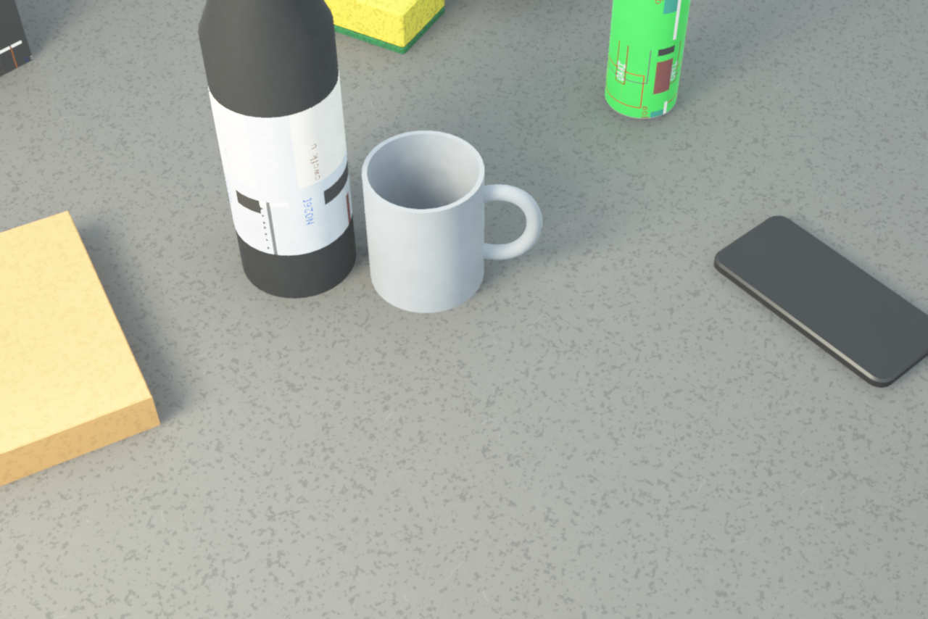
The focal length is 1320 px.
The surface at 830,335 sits 82cm from the camera.
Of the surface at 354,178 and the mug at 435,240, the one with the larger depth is the surface at 354,178.
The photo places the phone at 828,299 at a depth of 84cm.
